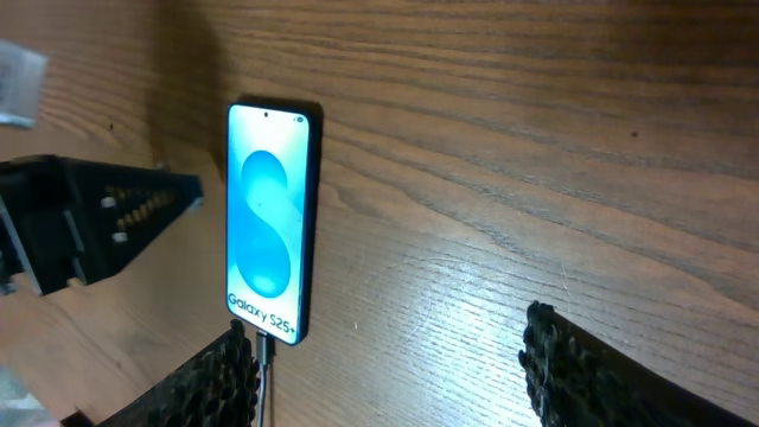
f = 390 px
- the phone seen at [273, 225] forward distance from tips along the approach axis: 0.155m
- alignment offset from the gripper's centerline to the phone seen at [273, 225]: left: 0.069m; down: 0.043m
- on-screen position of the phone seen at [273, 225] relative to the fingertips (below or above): above
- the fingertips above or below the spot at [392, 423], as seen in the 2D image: above
